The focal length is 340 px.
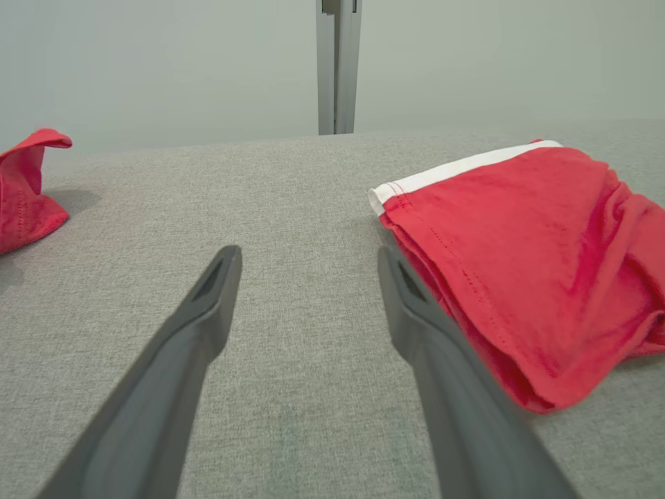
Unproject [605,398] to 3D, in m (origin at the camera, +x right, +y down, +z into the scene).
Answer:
(0.129, 0.071, 0.168)

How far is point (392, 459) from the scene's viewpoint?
0.481 feet

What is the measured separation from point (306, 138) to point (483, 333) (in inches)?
12.23

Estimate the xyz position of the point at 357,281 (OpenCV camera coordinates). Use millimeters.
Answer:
(15, 19, 213)

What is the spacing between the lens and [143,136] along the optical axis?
626mm

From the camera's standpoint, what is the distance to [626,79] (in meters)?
0.76

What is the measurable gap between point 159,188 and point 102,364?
176mm

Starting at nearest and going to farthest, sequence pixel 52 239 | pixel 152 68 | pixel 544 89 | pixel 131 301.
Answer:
pixel 131 301, pixel 52 239, pixel 152 68, pixel 544 89

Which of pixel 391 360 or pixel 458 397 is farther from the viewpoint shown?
pixel 391 360

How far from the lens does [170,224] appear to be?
250mm

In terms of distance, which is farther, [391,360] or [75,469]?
[391,360]

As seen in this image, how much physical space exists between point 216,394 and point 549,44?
85.2 cm

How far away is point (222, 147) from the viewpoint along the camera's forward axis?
1.242ft

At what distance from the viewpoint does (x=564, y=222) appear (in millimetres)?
200

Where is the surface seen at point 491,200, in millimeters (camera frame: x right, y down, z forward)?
(96, -30, 213)

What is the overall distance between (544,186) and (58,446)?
0.29 meters

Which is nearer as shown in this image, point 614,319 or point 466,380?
point 466,380

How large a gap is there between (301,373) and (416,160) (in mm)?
242

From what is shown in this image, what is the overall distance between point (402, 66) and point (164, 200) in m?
0.56

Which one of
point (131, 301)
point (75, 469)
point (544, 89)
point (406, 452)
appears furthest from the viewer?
point (544, 89)

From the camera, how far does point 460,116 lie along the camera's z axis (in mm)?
737

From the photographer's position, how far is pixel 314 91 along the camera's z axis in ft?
2.11

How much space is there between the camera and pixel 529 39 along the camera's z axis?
2.173ft
